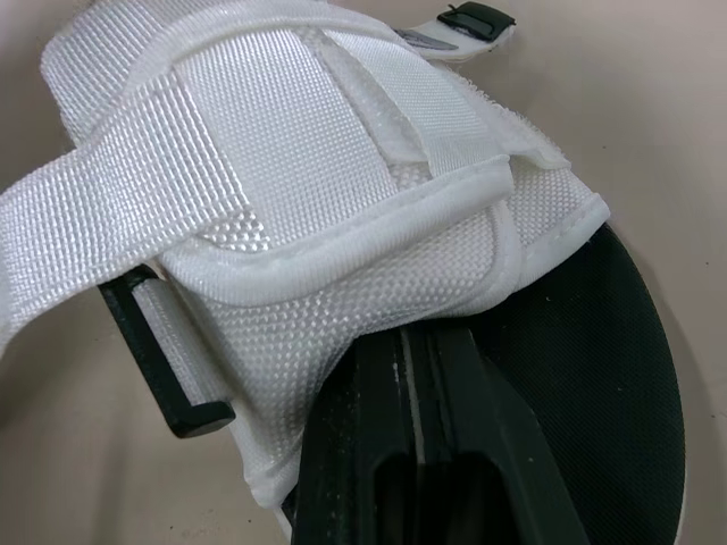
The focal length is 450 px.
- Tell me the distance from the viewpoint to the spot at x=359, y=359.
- 6.4cm
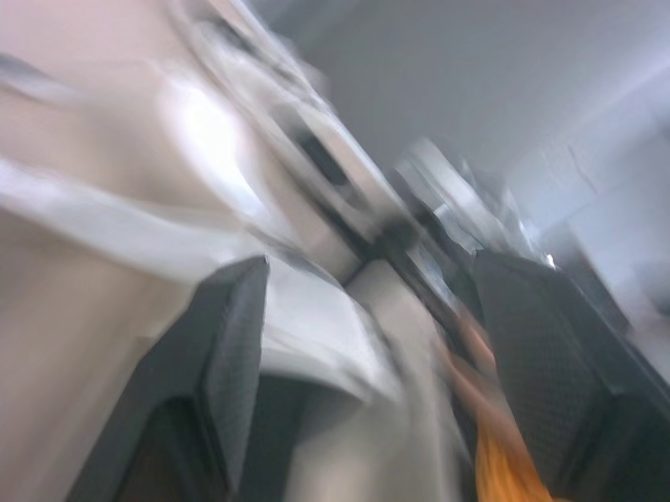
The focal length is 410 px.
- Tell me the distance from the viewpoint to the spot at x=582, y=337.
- 6.3cm
